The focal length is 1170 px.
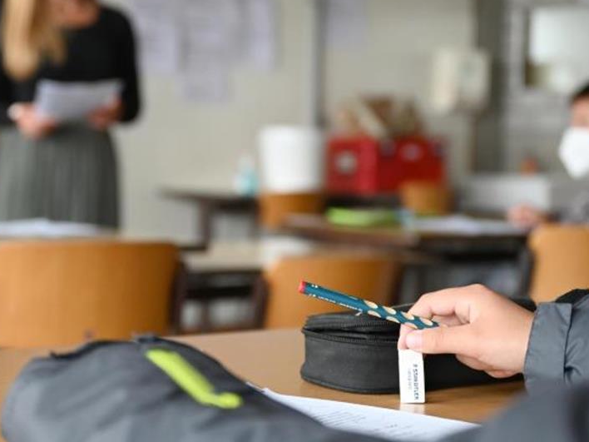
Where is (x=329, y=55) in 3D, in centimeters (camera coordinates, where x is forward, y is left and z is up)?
(688, -20, 97)

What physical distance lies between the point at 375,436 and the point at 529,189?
19.0 ft

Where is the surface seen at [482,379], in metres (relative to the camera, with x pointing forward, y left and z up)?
(1.00, -0.16, -0.13)

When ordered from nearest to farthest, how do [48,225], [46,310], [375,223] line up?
[46,310] → [48,225] → [375,223]

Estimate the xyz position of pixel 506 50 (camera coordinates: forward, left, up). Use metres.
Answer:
(7.47, -1.34, 1.08)

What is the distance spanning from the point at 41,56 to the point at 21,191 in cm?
42

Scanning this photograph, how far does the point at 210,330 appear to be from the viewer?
347 centimetres

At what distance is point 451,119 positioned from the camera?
24.4ft

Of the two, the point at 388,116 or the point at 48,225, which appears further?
the point at 388,116

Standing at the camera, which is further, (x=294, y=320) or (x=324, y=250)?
(x=324, y=250)

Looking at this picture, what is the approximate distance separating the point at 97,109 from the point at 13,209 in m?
0.43

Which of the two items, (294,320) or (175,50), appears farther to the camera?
(175,50)

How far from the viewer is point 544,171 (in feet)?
23.4

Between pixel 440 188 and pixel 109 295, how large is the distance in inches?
147

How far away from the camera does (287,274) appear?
259 centimetres

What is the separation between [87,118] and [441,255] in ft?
3.86

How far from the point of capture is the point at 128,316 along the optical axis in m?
2.46

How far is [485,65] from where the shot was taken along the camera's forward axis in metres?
7.30

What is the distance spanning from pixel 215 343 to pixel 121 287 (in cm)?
127

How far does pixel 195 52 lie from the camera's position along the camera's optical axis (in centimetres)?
635

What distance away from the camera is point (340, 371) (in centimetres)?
97

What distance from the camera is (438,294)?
0.97 meters

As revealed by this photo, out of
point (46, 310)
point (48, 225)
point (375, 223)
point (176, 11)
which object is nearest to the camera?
point (46, 310)
